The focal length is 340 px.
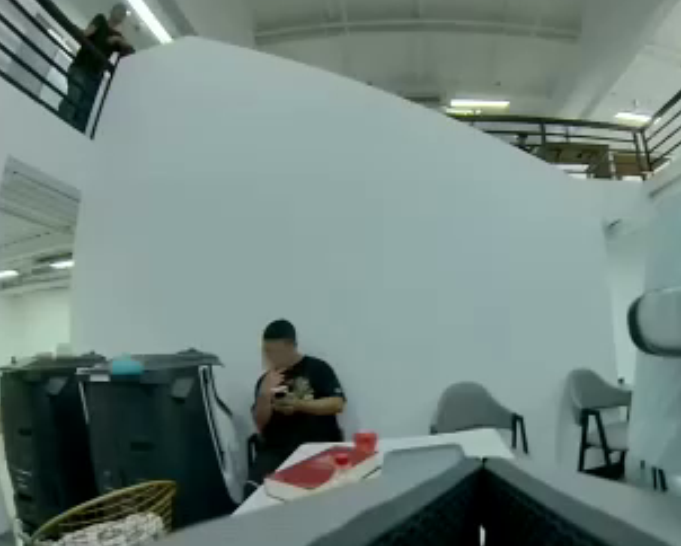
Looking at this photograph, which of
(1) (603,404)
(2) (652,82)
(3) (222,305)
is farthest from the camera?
(2) (652,82)

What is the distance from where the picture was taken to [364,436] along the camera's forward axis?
41.75 inches

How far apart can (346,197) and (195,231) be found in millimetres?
1049

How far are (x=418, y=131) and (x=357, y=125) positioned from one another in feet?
1.361

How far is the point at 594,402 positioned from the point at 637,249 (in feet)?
12.364

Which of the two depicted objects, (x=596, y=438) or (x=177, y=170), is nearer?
(x=596, y=438)

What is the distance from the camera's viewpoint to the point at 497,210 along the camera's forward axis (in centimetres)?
197.7

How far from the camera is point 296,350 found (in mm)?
1973

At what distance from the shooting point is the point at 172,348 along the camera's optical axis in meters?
2.308

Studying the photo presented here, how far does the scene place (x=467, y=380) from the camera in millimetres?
1855

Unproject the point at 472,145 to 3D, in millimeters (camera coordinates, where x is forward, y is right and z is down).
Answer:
(2087, 826, -871)

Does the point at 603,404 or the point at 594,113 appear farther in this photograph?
the point at 594,113

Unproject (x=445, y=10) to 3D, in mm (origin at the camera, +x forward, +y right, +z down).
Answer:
(4558, 1318, -4223)

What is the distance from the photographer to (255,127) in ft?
8.055

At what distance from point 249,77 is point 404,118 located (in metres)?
1.275

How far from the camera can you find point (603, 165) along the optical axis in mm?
3373

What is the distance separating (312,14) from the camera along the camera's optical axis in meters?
5.205

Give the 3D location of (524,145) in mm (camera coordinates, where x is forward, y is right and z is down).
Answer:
(3740, 2206, -1683)

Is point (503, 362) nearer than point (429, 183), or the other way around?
point (503, 362)

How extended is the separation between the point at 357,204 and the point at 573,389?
176.5cm

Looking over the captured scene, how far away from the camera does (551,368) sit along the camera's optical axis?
1741 mm

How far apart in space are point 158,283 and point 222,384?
84.3 cm

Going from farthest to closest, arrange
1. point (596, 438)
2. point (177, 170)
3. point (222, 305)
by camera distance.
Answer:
point (177, 170), point (222, 305), point (596, 438)
